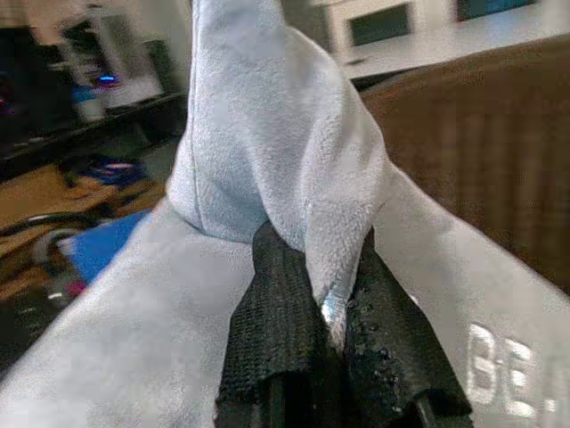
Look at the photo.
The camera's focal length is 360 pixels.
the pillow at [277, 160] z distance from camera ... 9 centimetres
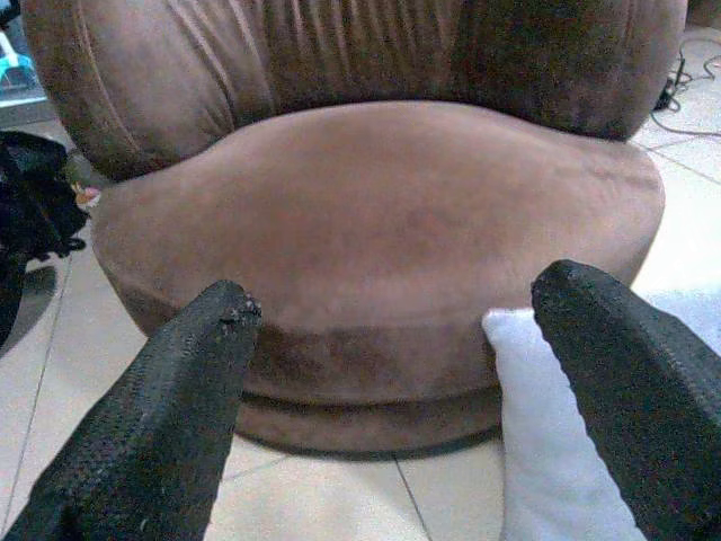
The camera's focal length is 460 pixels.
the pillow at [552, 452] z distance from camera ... 45 centimetres
